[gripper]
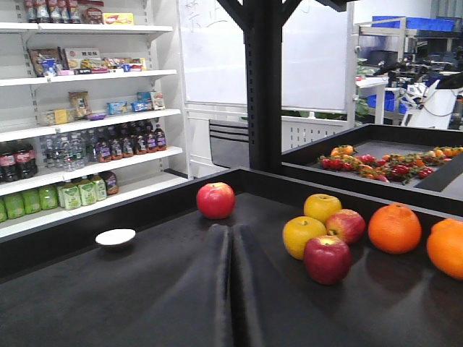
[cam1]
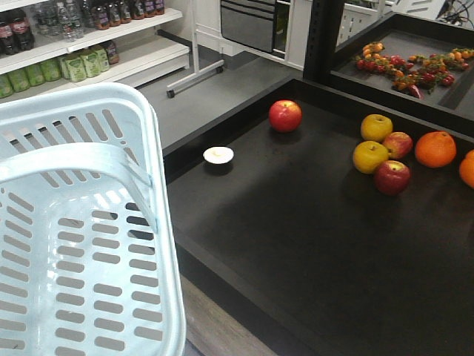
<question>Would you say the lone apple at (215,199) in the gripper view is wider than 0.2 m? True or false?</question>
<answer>False</answer>
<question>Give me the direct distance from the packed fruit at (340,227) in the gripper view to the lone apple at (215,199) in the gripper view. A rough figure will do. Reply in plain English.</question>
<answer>My estimate is 0.29 m.</answer>
